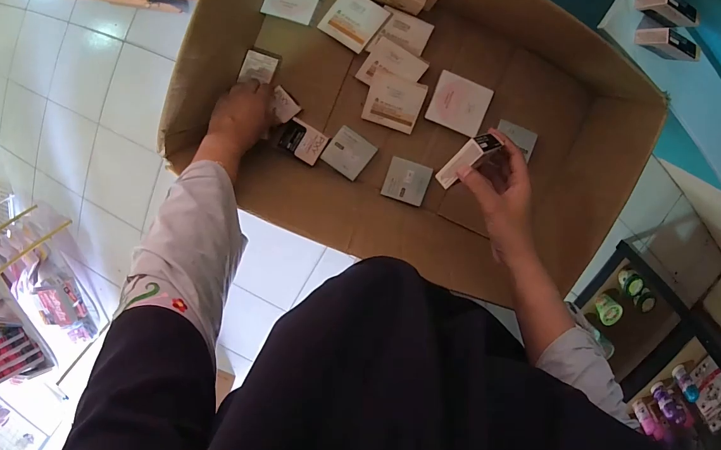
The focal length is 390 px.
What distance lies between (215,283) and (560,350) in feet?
1.080

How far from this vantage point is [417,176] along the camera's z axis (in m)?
0.606

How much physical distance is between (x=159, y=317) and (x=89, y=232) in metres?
1.322

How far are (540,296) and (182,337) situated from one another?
0.323 m

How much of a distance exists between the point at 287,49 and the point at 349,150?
0.190 metres

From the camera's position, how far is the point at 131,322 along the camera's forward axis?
238mm

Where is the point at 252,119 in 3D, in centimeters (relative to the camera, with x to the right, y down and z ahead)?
(-13.9, -14.2, 48.7)

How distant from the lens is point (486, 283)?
0.510 meters

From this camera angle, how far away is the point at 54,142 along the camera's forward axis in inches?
43.33

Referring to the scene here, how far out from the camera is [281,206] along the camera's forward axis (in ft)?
1.669

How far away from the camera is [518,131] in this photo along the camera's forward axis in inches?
22.27

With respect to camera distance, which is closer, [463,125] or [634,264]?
[463,125]

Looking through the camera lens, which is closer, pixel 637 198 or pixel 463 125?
pixel 463 125

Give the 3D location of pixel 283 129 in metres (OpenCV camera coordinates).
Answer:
(-0.120, -0.154, 0.601)

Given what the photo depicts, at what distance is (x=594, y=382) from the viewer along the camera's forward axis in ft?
0.990

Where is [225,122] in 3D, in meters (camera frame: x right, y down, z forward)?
(-0.170, -0.137, 0.470)

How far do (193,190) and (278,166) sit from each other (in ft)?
0.687

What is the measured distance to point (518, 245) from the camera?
0.360 metres

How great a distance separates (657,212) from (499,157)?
3.440ft

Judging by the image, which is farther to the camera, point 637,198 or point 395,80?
point 637,198

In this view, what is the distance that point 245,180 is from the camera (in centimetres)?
52.1
